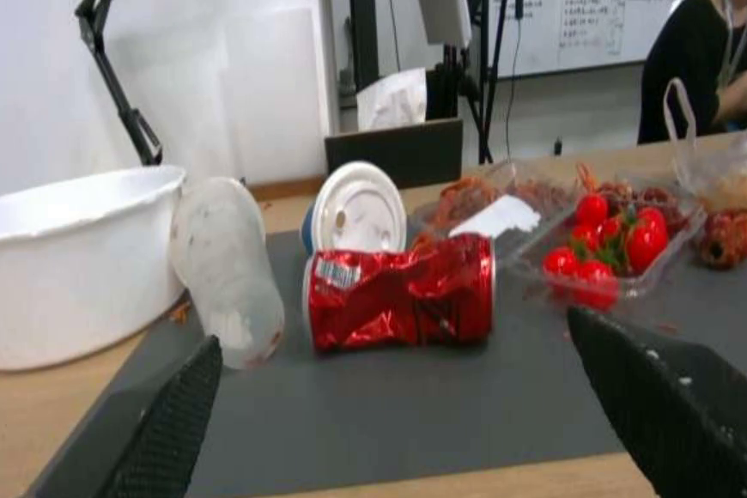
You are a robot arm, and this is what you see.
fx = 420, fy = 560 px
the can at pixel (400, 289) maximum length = 4.9 in
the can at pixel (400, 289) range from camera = 11.7 in
